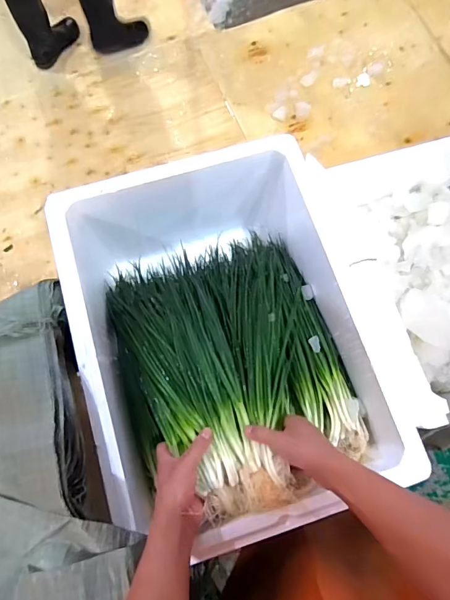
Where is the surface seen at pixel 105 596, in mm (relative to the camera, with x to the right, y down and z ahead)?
(-139, 344, 459)

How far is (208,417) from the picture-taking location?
0.595 meters

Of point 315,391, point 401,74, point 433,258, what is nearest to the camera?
point 315,391

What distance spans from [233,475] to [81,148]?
4.744 ft

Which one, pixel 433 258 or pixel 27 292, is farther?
pixel 433 258

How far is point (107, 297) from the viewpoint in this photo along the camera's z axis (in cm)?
75.9

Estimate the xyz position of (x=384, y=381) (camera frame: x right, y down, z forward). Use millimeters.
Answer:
(237, 121, 589)

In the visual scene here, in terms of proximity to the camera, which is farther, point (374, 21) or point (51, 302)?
point (374, 21)

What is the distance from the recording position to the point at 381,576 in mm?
531

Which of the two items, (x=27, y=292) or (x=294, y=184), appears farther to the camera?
(x=294, y=184)

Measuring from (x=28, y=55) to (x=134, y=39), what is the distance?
44.4cm

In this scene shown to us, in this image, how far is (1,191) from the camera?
4.939 feet

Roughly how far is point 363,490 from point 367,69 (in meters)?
1.796

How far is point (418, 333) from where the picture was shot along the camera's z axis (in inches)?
27.18

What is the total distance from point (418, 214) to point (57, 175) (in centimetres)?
133.3

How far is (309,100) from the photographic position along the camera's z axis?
1.663 m

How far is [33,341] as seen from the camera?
0.573 meters

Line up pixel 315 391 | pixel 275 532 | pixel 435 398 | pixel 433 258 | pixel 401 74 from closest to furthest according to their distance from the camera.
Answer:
pixel 275 532 → pixel 435 398 → pixel 315 391 → pixel 433 258 → pixel 401 74

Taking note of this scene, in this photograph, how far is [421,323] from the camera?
69.0 cm

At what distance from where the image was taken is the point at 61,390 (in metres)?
0.553

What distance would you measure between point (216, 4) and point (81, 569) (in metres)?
2.118

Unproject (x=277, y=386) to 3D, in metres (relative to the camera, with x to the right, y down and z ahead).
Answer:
(0.081, 0.134, 0.612)

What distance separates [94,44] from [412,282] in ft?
5.374
